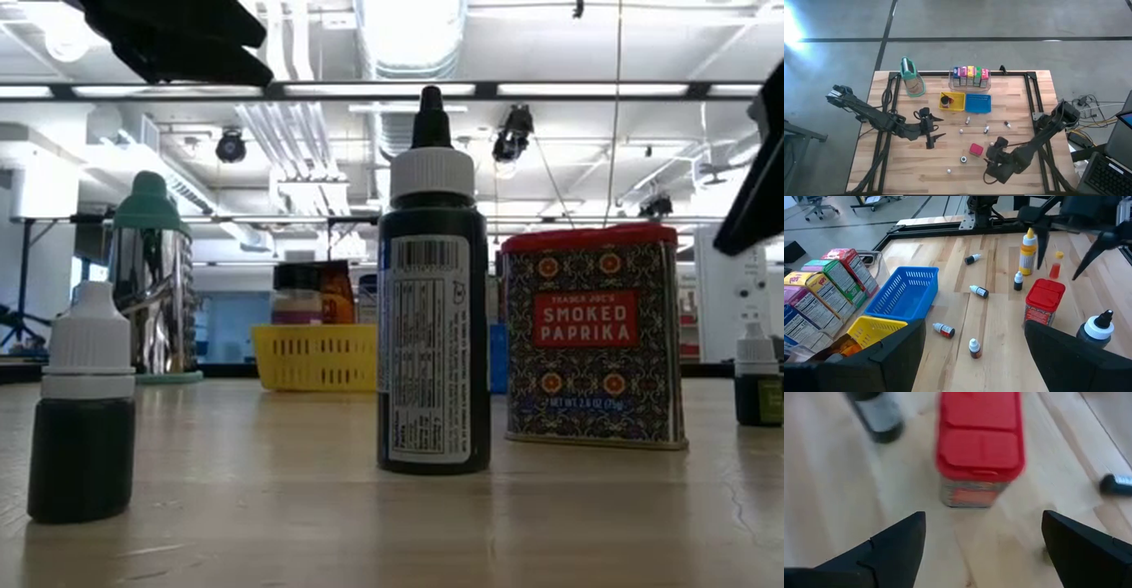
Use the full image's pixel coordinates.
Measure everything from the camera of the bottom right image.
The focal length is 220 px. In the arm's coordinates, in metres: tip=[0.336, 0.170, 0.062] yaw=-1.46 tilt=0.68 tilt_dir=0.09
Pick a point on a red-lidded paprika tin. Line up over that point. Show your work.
Red-lidded paprika tin: at (980, 434)
Where the gripper would land: (980, 536)
Error right in the image ≈ -0.004 m
Error up in the image ≈ 0.045 m
Image right, in the arm's axes = (cos(yaw), sin(yaw)) = (cos(-1.46), sin(-1.46)) = (0.111, -0.994)
Image up, in the arm's axes = (-sin(yaw), cos(yaw)) = (0.994, 0.111)
Move = error right · image right + error up · image up = -0.004 · (0.111, -0.994) + 0.045 · (0.994, 0.111) = (0.044, 0.009) m
Goal = tip + move = (0.336, 0.170) + (0.044, 0.009) = (0.380, 0.179) m
Distance to move = √(0.044² + 0.009²) = 0.045 m
Lined up already (within 0.02 m)? 0.045 ≥ 0.02, so no
